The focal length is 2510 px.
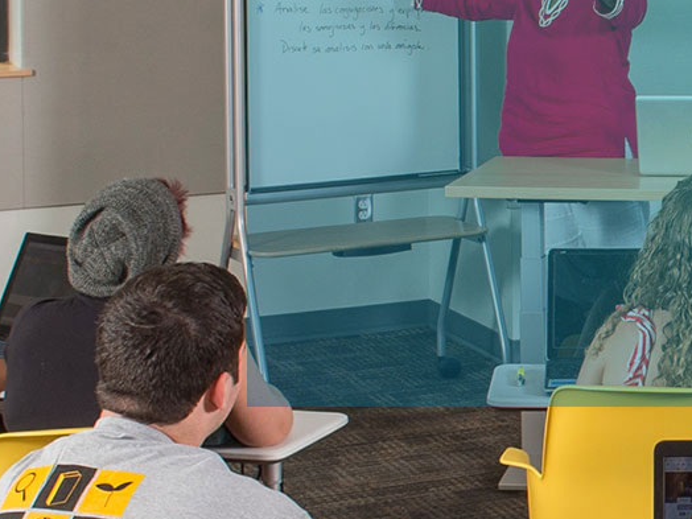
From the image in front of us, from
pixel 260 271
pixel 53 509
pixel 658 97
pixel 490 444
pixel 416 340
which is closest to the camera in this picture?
pixel 53 509

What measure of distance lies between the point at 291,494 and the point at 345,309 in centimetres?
257

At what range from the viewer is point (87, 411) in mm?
4152

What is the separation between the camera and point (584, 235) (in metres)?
3.83

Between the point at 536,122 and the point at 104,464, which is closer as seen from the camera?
the point at 104,464

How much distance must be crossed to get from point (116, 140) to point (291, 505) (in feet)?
22.0

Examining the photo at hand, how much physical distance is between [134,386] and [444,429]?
5.06 metres

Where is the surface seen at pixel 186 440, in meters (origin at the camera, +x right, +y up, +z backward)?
(-0.19, -0.21, -2.98)

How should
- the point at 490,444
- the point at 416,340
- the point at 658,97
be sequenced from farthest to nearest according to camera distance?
the point at 490,444 > the point at 416,340 > the point at 658,97

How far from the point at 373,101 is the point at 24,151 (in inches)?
179

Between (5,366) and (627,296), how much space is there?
4.02 feet

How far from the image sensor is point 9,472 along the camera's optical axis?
2810 mm

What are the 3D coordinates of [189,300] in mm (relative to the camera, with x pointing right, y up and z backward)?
(-190, -50, -3050)

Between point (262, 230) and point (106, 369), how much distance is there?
3703mm

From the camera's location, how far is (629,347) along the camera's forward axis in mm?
3997

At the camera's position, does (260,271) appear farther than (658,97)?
Yes

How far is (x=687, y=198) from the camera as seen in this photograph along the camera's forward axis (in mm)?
3622

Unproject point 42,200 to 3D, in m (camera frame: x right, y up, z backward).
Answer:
(-1.10, 0.22, -9.14)

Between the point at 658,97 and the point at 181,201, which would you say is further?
the point at 181,201

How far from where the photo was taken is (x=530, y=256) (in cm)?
386

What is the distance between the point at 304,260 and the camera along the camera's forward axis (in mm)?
5057

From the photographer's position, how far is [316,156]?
525 cm

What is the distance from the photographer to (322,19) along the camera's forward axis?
414 centimetres
